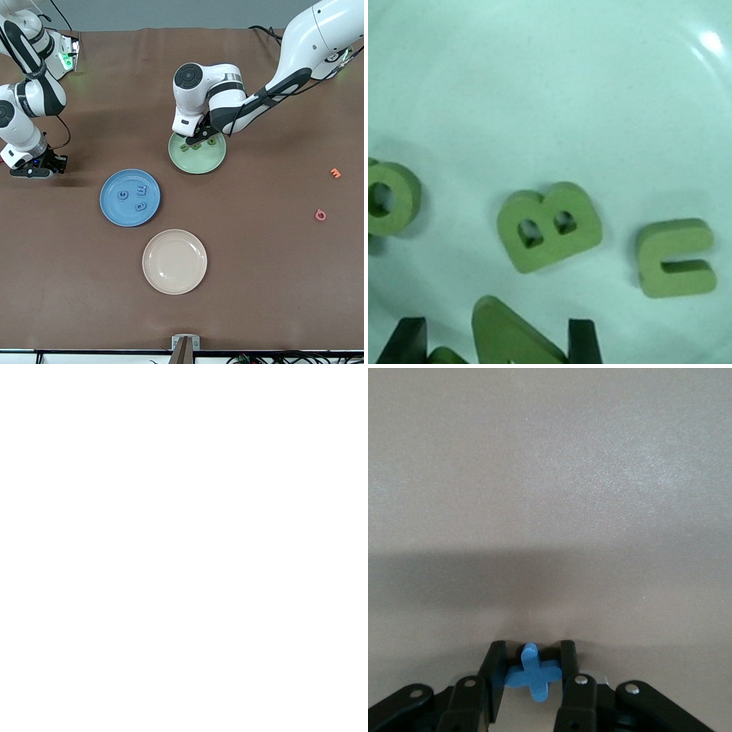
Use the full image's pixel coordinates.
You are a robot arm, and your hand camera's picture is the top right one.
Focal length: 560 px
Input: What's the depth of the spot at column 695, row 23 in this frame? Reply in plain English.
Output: The spot at column 695, row 23 is at a depth of 6.5 inches.
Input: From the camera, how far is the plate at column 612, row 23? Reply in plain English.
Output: Along the camera's viewing axis, the plate at column 612, row 23 is 6.6 inches out.
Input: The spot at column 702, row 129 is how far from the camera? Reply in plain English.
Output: In camera coordinates, the spot at column 702, row 129 has a depth of 6.8 inches.
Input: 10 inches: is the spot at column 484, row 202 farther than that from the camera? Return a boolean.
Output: false
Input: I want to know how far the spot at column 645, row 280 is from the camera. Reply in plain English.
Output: Measured from the camera, the spot at column 645, row 280 is 7.0 inches away.
